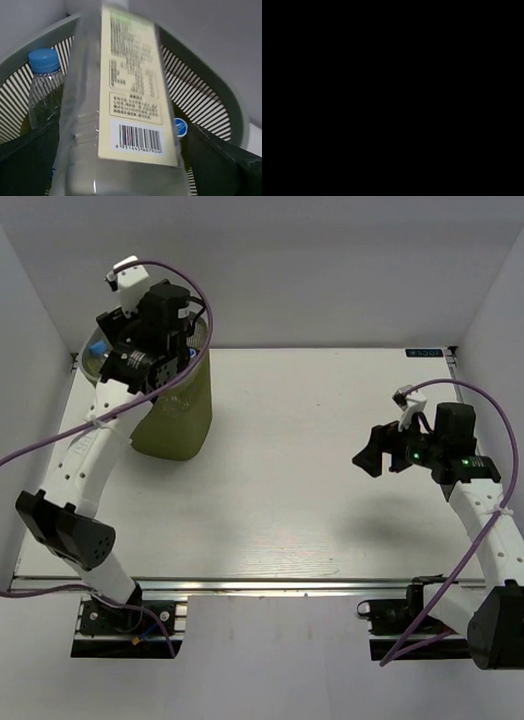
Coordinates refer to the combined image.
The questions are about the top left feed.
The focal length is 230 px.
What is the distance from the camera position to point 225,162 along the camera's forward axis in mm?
88

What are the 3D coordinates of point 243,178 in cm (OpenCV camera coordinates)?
(3.6, 2.6, 7.4)

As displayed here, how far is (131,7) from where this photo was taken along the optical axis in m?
0.543

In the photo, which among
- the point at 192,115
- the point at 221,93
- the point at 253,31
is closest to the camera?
the point at 221,93

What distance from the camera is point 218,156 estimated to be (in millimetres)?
95

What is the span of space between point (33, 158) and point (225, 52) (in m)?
0.471

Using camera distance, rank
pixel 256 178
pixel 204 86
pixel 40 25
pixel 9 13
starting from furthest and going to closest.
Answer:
1. pixel 40 25
2. pixel 9 13
3. pixel 204 86
4. pixel 256 178

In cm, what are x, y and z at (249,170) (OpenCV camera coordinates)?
(3.7, 2.3, 7.2)

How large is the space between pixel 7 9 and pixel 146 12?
0.304 metres

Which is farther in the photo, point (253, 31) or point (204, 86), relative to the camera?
point (253, 31)

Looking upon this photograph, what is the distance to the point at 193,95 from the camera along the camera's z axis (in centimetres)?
32.0

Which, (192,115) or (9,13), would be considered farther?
(9,13)

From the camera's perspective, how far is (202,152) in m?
0.116

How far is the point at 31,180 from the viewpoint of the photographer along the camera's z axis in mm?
109

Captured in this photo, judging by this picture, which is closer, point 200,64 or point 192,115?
point 200,64

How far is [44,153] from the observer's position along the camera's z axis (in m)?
0.126

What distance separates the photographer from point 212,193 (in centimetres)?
10.1

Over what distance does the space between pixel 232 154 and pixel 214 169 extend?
1.3 cm

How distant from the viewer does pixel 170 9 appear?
485mm

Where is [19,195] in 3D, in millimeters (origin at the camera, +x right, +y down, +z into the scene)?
(-48, 42, 98)

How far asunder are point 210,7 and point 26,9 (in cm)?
41.2

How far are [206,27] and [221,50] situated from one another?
0.208ft

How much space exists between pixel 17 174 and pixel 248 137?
22.3cm
